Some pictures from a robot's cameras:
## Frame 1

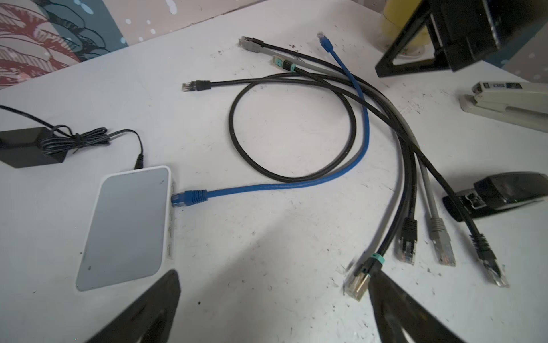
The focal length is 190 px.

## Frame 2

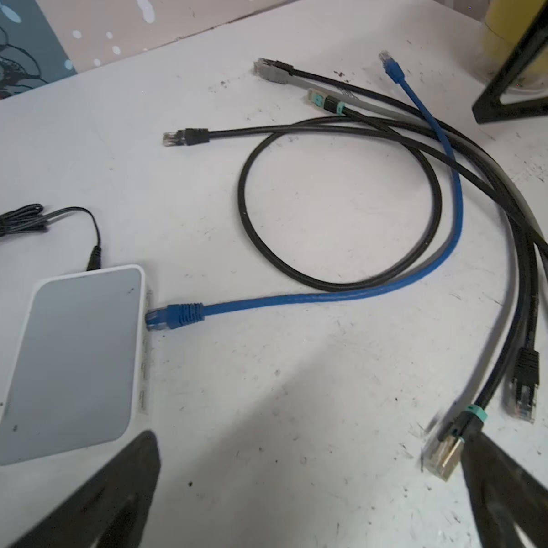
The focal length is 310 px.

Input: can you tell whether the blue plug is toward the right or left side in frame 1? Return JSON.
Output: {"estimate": "left"}
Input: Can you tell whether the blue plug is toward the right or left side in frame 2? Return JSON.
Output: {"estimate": "left"}
